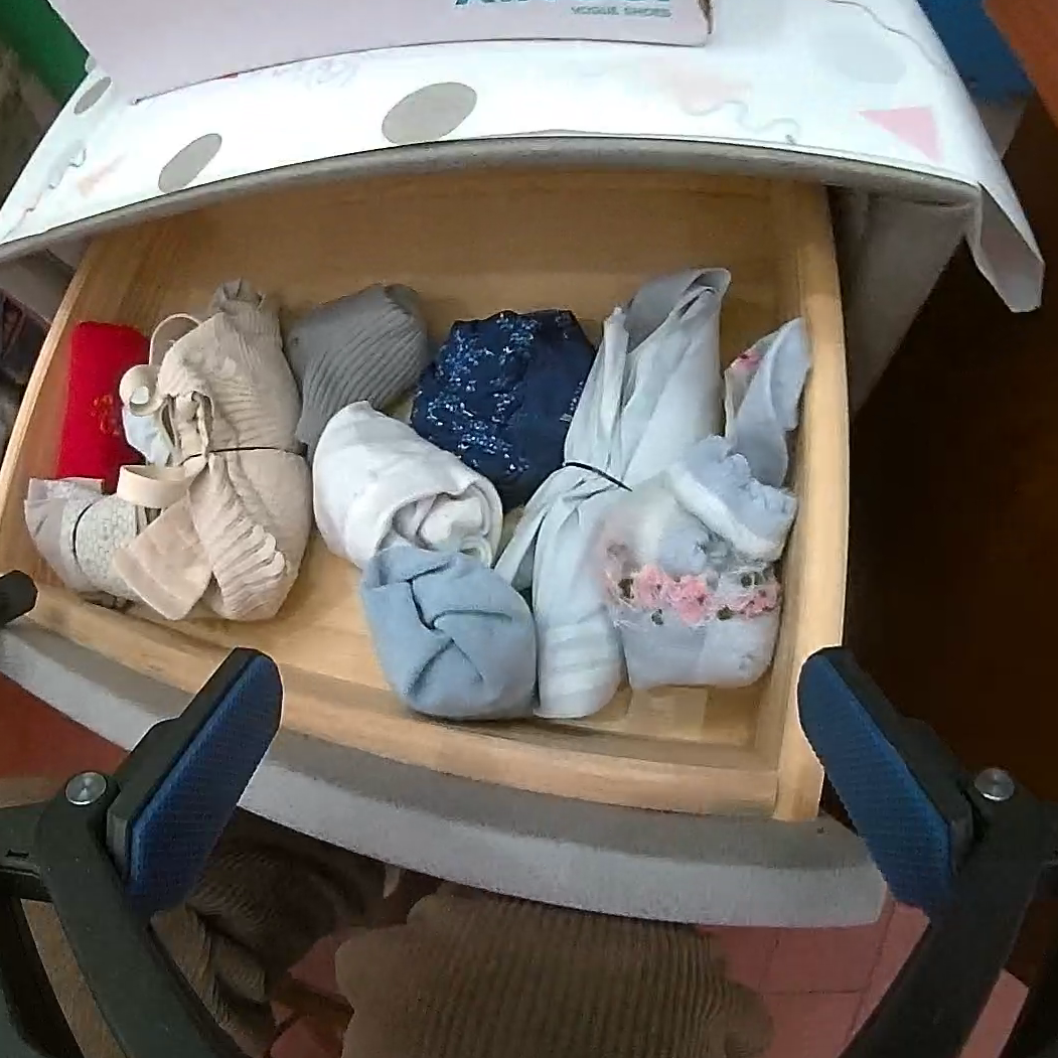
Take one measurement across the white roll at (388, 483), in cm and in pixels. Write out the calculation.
Real size ≈ 7.2 cm
Endpoints: (313, 485), (489, 482)
Size in pixels = √((489 - 313)² + (485 - 482)²) = 176 px
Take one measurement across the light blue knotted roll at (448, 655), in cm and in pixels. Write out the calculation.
Real size ≈ 6.0 cm
Endpoints: (448, 556), (448, 719)
Size in pixels = 719 - 556 = 163 px
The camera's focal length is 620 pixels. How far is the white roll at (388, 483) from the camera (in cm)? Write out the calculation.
Depth = focal length × real size / size in pixels = 620 × 7.2 / 176 = 25.4 cm
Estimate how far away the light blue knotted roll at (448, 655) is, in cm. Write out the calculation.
Depth = focal length × real size / size in pixels = 620 × 6.0 / 163 = 22.8 cm
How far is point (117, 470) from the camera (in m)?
0.299
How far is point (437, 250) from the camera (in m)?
0.333
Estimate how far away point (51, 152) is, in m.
0.251
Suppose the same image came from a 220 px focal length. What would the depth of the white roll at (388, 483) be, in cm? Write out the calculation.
Depth = focal length × real size / size in pixels = 220 × 7.2 / 176 = 9.0 cm
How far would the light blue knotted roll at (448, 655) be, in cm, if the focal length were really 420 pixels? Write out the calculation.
Depth = focal length × real size / size in pixels = 420 × 6.0 / 163 = 15.5 cm
